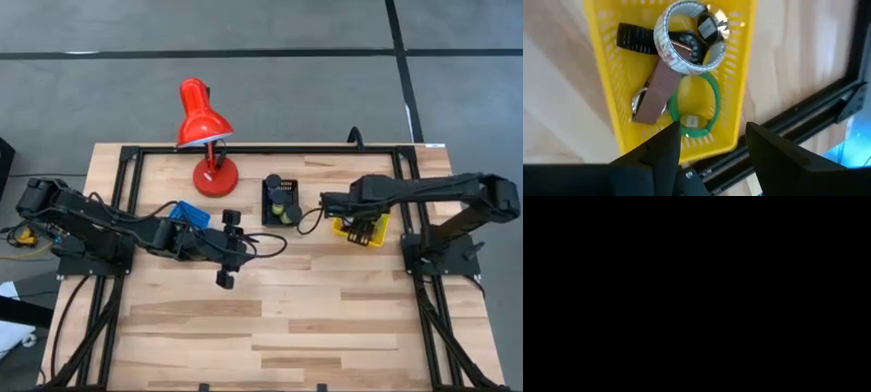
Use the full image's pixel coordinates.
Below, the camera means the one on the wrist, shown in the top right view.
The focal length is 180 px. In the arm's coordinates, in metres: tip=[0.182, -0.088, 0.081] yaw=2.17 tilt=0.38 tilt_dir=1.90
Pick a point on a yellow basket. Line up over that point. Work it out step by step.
Yellow basket: pixel (605, 88)
Going straight down, the gripper lands at: (673, 77)
Offset right in the image ≈ -0.061 m
Offset up in the image ≈ 0.020 m (measured in the arm's xy plane; from this camera angle, the point appears below the landing spot)
Image right, in the arm's axes = (cos(yaw), sin(yaw)) = (cos(2.17), sin(2.17)) = (-0.564, 0.826)
Image up, in the arm's axes = (-sin(yaw), cos(yaw)) = (-0.826, -0.564)
Move = offset right · image right + offset up · image up = -0.061 · (-0.564, 0.826) + 0.020 · (-0.826, -0.564) = (0.018, -0.062) m
Target = tip + move = (0.182, -0.088) + (0.018, -0.062) = (0.200, -0.150) m
Distance to move = √(0.018² + (-0.062)²) = 0.065 m
Lined up before moving (within 0.02 m)? 0.065 ≥ 0.02, so no
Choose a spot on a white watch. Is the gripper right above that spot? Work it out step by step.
White watch: pixel (666, 48)
Going straight down, the gripper lands at: (673, 77)
Offset right in the image ≈ -0.016 m
Offset up in the image ≈ 0.042 m
Image right, in the arm's axes = (cos(yaw), sin(yaw)) = (cos(2.17), sin(2.17)) = (-0.564, 0.826)
Image up, in the arm's axes = (-sin(yaw), cos(yaw)) = (-0.826, -0.564)
Move = offset right · image right + offset up · image up = -0.016 · (-0.564, 0.826) + 0.042 · (-0.826, -0.564) = (-0.026, -0.037) m
Target = tip + move = (0.182, -0.088) + (-0.026, -0.037) = (0.156, -0.125) m
Distance to move = √((-0.026)² + (-0.037)²) = 0.045 m
Lined up (within 0.02 m)? 0.045 ≥ 0.02, so no
